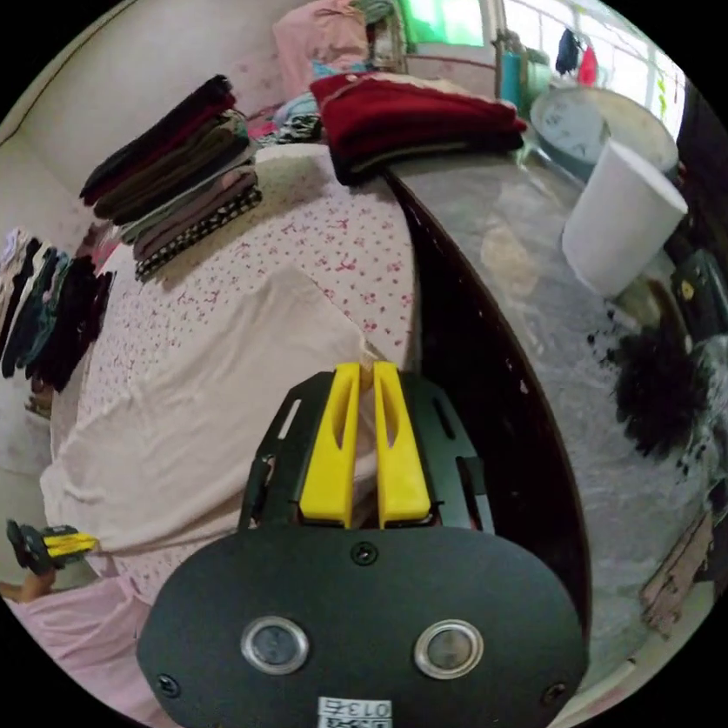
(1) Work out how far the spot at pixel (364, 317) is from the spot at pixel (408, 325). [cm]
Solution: roughly 5.2 centimetres
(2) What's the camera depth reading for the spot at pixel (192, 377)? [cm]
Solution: 29.3 centimetres or so.
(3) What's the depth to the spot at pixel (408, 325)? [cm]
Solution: That's 26.5 centimetres.
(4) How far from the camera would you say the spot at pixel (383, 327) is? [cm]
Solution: Roughly 26.9 centimetres from the viewpoint.
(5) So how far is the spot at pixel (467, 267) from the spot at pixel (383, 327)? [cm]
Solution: Straight line: 11.9 centimetres.
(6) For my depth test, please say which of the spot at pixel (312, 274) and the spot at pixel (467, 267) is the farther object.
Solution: I'd go with the spot at pixel (312, 274).
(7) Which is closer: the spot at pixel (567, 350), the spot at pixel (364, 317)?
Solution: The spot at pixel (567, 350) is closer to the camera.
